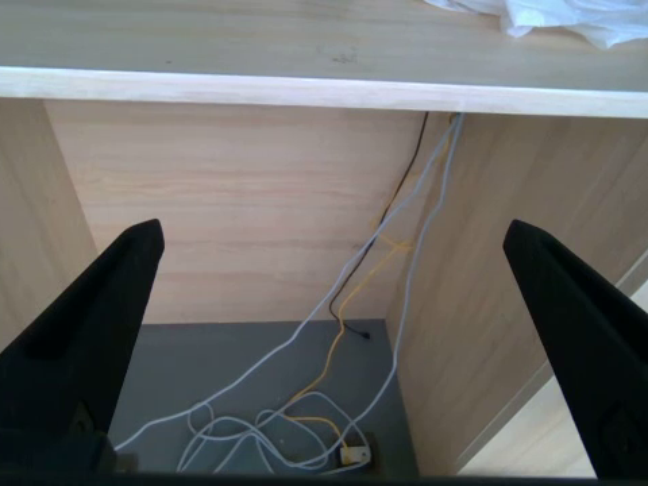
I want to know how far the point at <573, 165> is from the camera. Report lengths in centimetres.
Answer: Depth: 55.2 cm.
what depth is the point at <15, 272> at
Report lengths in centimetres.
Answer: Looks like 64.8 cm.
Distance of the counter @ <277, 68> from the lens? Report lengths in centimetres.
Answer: Its depth is about 27.0 cm.
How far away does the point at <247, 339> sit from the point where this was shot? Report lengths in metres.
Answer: Estimated at 1.174 m.
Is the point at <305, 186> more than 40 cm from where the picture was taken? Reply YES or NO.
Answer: YES
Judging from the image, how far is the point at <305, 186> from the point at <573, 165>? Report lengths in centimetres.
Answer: It comes to 50.7 cm.
